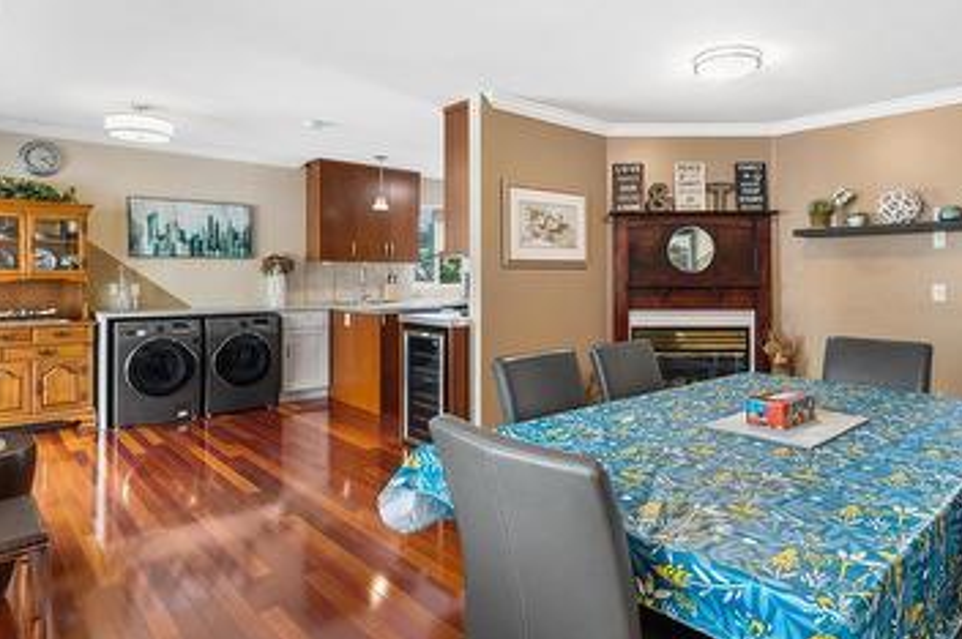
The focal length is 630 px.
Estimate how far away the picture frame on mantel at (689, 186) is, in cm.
447.3
